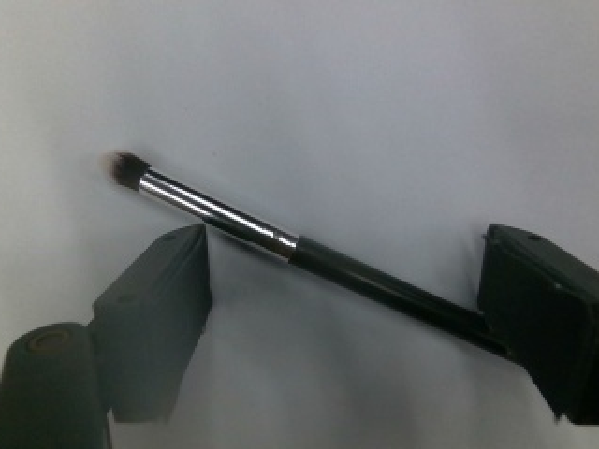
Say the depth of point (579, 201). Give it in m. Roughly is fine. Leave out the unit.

0.10

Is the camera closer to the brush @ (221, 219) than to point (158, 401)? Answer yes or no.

no

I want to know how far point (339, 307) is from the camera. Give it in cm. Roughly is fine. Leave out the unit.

10

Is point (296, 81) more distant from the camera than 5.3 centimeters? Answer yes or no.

yes

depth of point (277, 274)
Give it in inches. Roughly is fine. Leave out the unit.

4

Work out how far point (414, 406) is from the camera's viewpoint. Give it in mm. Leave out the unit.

104

